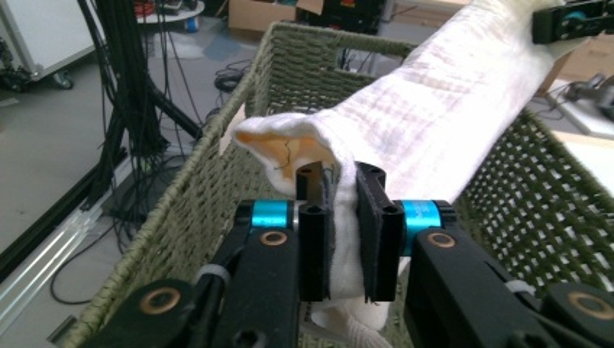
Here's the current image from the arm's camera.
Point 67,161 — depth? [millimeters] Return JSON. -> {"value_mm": 1333}
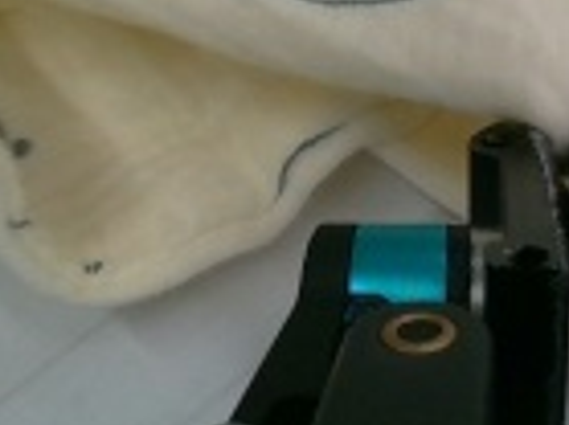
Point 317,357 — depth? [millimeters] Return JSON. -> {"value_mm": 75}
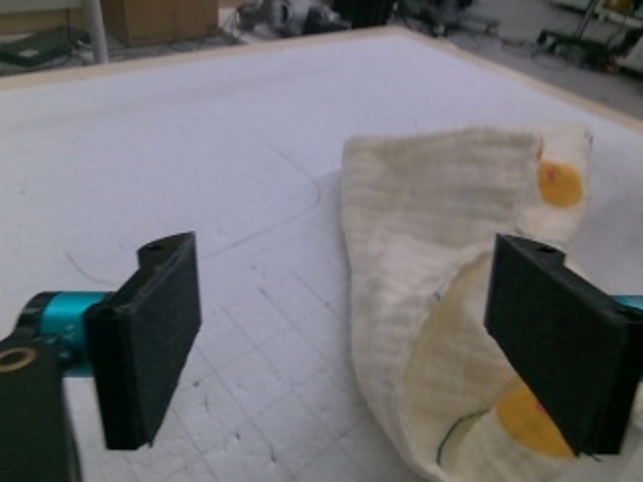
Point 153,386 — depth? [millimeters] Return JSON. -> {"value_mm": 73}
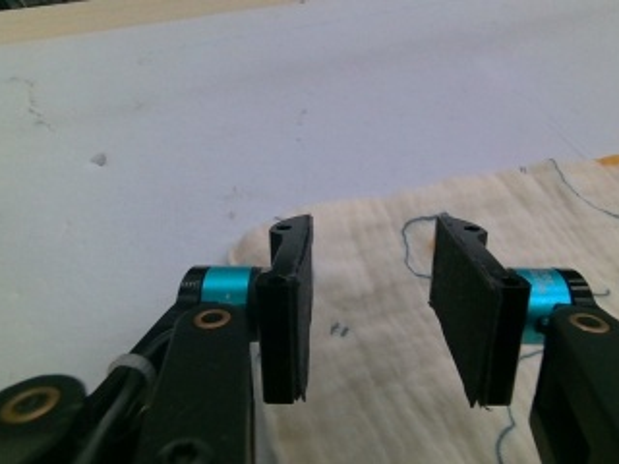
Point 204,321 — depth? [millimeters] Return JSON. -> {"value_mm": 70}
